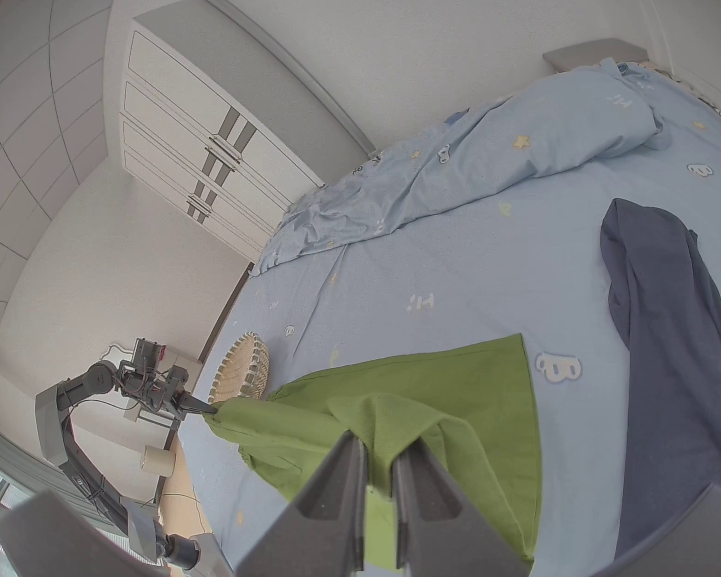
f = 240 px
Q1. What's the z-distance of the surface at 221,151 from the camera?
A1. 1.24m

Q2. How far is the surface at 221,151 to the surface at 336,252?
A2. 1.19m

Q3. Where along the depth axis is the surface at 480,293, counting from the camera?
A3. 0.32m

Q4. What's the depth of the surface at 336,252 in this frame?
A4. 0.72m

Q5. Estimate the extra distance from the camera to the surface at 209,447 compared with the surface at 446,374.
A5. 0.34m

